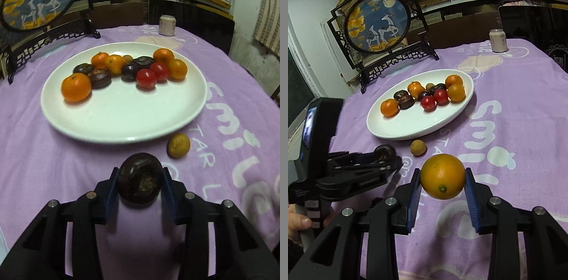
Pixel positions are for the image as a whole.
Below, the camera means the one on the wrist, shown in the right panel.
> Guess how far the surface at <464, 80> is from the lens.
32.0 centimetres
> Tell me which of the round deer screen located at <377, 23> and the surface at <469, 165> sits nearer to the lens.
the surface at <469, 165>
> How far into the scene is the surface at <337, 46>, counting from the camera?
116.7 centimetres
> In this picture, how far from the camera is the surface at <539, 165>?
15.2 centimetres
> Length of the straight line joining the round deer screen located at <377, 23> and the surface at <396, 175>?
64.3 centimetres
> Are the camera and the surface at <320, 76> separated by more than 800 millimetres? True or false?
true
